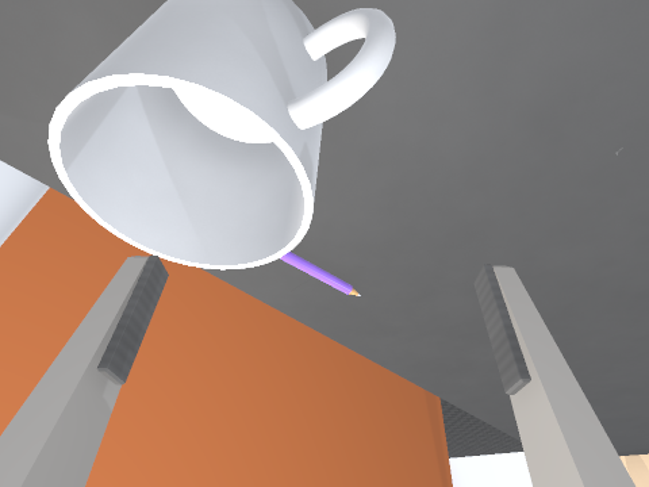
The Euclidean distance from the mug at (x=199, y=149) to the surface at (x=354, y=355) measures 0.878 m.
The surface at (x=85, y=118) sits 0.123 m from the camera.
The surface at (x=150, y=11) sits 0.167 m from the camera.
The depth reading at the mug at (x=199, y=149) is 0.195 m.
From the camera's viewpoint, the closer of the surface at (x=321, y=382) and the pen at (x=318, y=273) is the pen at (x=318, y=273).
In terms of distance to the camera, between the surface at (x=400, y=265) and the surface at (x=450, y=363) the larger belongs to the surface at (x=450, y=363).
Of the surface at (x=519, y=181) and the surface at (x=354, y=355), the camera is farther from the surface at (x=354, y=355).
